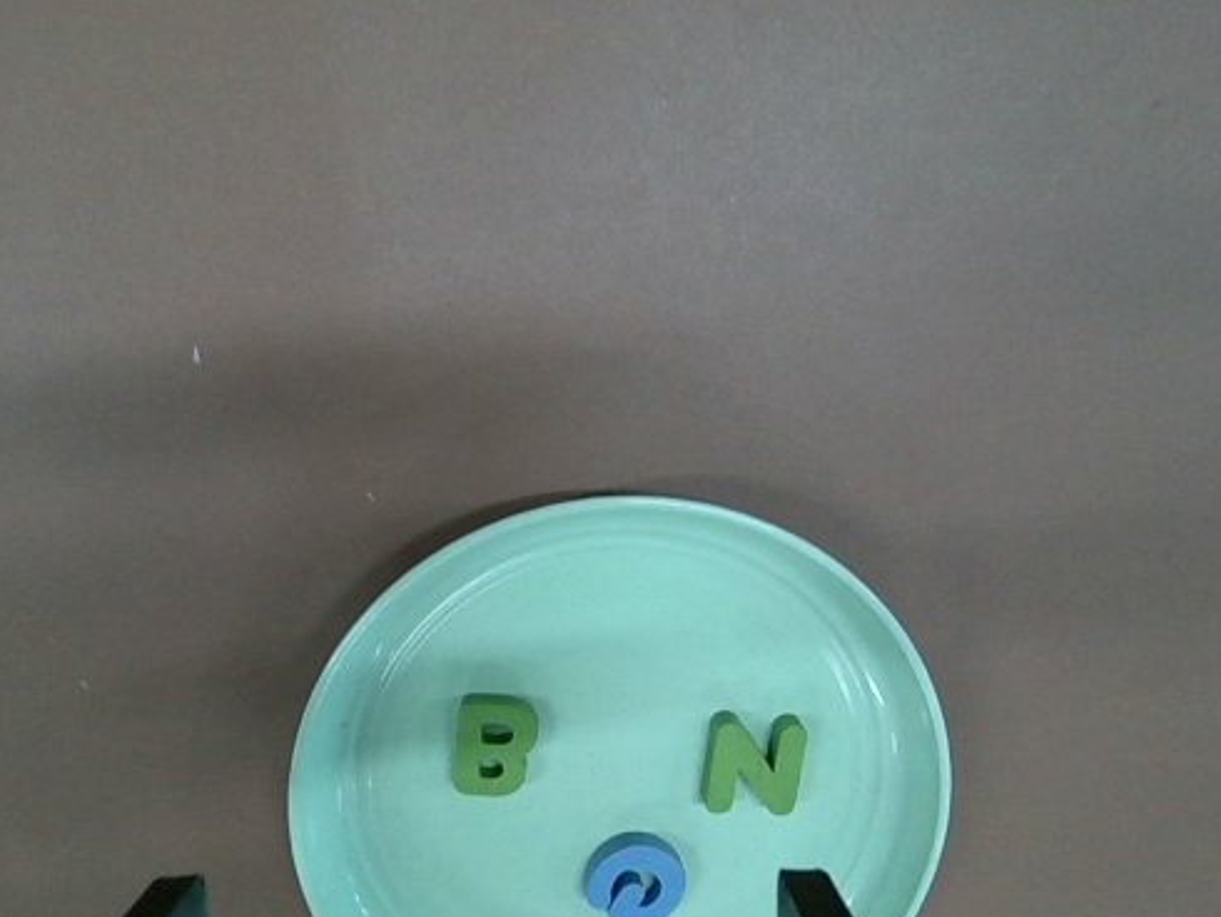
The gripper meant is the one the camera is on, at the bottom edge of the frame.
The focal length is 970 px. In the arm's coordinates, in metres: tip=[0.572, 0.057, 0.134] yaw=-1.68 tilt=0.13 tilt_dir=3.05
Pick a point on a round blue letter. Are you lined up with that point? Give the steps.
Round blue letter: at (634, 883)
Spot straight below the gripper: (514, 626)
Gap right in the image ~ 0.037 m
Gap up in the image ~ -0.086 m
Image right, in the arm's axes = (cos(yaw), sin(yaw)) = (cos(-1.68), sin(-1.68)) = (-0.109, -0.994)
Image up, in the arm's axes = (-sin(yaw), cos(yaw)) = (0.994, -0.109)
Move = gap right * image right + gap up * image up = 0.037 * (-0.109, -0.994) + (-0.086) * (0.994, -0.109) = (-0.090, -0.027) m
New position = tip + move = (0.572, 0.057) + (-0.090, -0.027) = (0.482, 0.030) m
Length of the move = sqrt((-0.090)**2 + (-0.027)**2) = 0.094 m
Lined up (within 0.02 m)? 0.094 >= 0.02, so no
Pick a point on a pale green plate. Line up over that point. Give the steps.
Pale green plate: at (601, 596)
Spot straight below the gripper: (514, 626)
Gap right in the image ~ 0.027 m
Gap up in the image ~ 0.009 m
Image right, in the arm's axes = (cos(yaw), sin(yaw)) = (cos(-1.68), sin(-1.68)) = (-0.109, -0.994)
Image up, in the arm's axes = (-sin(yaw), cos(yaw)) = (0.994, -0.109)
Move = gap right * image right + gap up * image up = 0.027 * (-0.109, -0.994) + 0.009 * (0.994, -0.109) = (0.006, -0.028) m
New position = tip + move = (0.572, 0.057) + (0.006, -0.028) = (0.578, 0.029) m
Length of the move = sqrt(0.006**2 + (-0.028)**2) = 0.029 m
Lined up before the move (within 0.02 m)? 0.029 >= 0.02, so no
